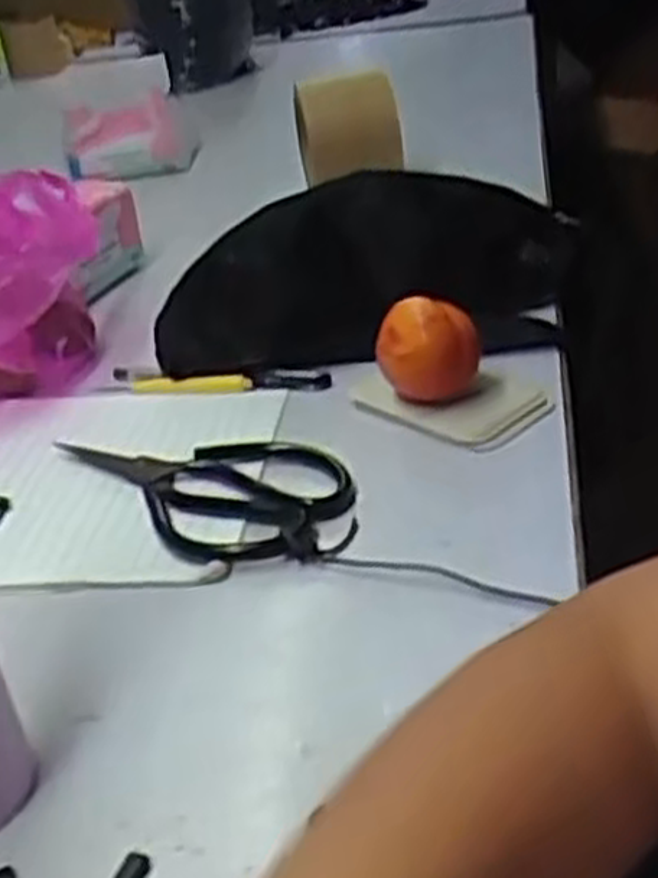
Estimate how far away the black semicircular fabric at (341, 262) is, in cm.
72.2
